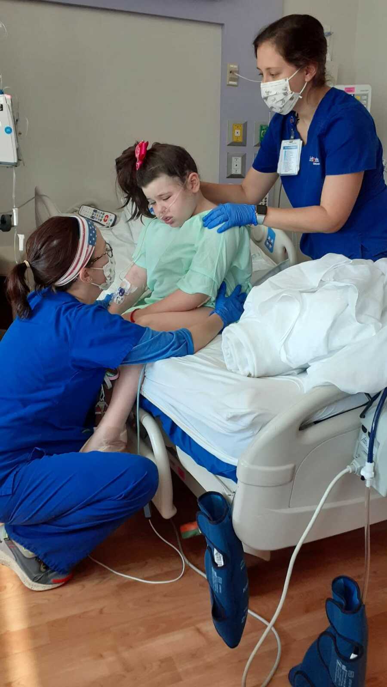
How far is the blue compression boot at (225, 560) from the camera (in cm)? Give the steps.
Opposite edges: (213, 491), (236, 647)
True size ≈ 35.2 cm
Size in pixels = √((236 - 213)² + (647 - 491)²) = 158 px
Focal length ≈ 560 px
Distance = focal length × true size / size in pixels = 560 × 35.2 / 158 = 124.8 cm
